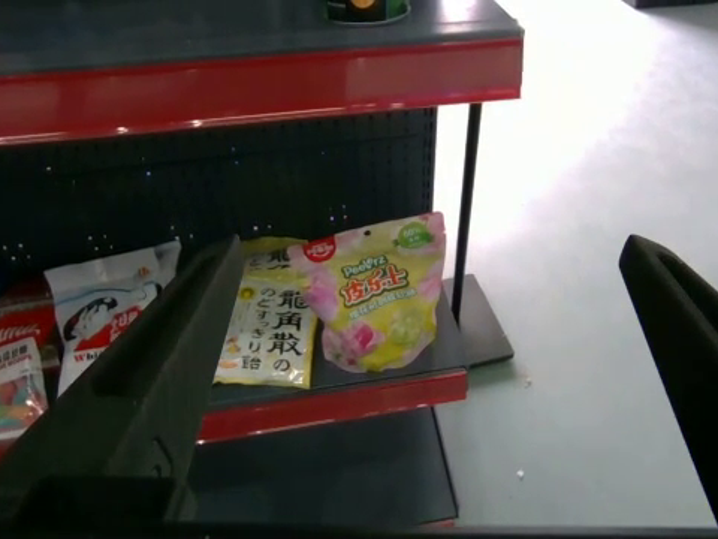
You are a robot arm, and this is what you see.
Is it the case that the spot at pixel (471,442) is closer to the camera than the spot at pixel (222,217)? no
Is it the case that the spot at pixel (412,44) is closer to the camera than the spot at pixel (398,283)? yes
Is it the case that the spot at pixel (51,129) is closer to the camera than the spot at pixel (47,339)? yes
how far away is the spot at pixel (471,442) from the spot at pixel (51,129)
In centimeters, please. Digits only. 108.4
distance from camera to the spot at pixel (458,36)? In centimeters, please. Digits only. 32.1
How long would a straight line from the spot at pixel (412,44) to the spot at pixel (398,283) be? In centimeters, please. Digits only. 29.9
